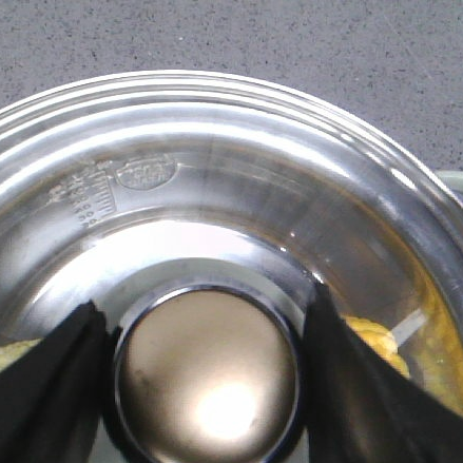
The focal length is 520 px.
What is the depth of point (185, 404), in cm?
10.3
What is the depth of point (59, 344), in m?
0.094
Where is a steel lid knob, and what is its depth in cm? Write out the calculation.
Pixel: (204, 381)
Endpoints: (115, 384), (298, 384)
Size in pixels = 298 - 115 = 183 px
Real size ≈ 3.8 cm
Distance = focal length * real size / size in pixels = 520 * 3.8 / 183 = 10.8 cm
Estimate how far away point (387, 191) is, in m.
0.203
